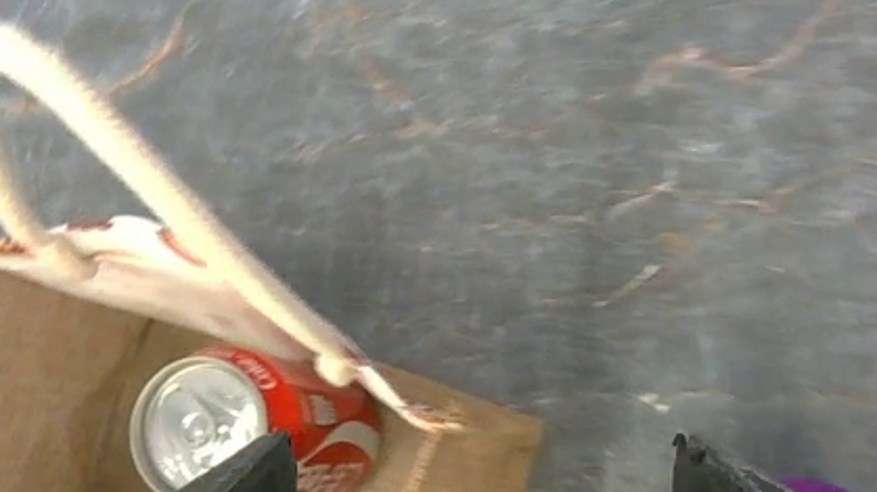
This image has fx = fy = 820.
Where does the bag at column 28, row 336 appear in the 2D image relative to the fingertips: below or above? In the 2D image, the bag at column 28, row 336 is above the fingertips.
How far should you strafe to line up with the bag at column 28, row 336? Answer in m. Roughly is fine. My estimate is 0.18 metres to the left.
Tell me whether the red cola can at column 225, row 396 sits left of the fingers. Yes.
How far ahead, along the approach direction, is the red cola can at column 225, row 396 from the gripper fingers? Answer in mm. 96 millimetres along the approach axis.
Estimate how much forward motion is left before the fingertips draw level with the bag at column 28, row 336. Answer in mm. Approximately 135 millimetres.
